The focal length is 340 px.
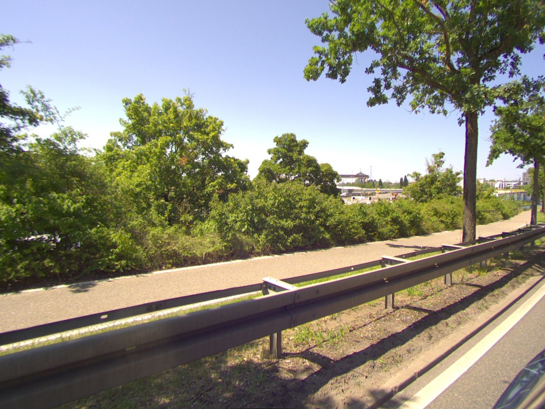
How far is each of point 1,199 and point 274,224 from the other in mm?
5098

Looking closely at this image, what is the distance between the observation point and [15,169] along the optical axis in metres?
5.74

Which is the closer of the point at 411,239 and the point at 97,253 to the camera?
the point at 97,253

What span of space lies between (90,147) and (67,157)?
0.88 metres

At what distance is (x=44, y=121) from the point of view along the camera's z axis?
24.5ft

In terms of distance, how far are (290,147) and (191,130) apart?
904cm

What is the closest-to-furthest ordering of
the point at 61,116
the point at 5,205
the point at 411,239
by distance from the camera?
the point at 5,205
the point at 61,116
the point at 411,239

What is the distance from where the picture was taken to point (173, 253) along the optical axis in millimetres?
6423

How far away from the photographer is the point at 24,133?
26.3 feet

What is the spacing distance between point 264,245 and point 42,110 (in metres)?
5.04

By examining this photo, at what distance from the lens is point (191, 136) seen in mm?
8884

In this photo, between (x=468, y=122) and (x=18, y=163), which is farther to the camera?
(x=468, y=122)

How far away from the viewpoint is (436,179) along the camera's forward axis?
25807mm

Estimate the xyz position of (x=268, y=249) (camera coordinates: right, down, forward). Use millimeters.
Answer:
(-83, 996, 7822)

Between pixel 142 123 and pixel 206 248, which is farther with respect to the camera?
pixel 142 123

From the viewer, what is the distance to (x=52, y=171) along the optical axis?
5532 millimetres

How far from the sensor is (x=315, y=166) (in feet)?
55.2

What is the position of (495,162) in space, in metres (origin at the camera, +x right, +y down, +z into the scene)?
(10.77, -1.95, 16.69)

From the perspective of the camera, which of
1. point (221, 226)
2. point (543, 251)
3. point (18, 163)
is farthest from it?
point (543, 251)

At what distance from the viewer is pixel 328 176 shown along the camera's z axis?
18.8m

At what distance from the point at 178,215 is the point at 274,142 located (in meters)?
11.1

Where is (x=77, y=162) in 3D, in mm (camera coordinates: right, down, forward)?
(-3517, -730, 6001)

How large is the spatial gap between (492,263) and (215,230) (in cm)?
603
